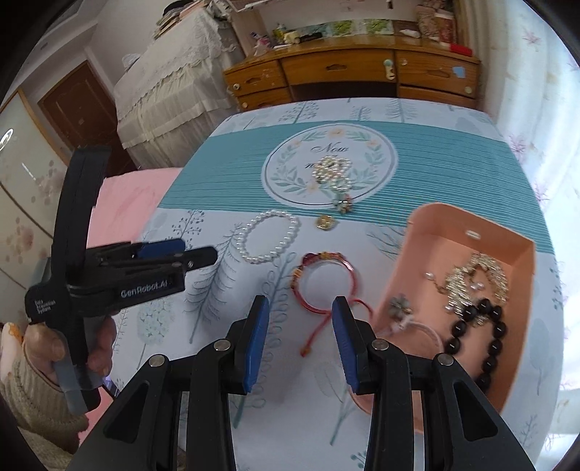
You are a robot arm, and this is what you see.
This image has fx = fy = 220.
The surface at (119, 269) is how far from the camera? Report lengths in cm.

10.4

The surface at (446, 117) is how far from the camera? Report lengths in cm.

30.1

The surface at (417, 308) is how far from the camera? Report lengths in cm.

17.1

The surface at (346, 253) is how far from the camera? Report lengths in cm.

22.3

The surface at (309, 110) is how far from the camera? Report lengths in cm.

41.3

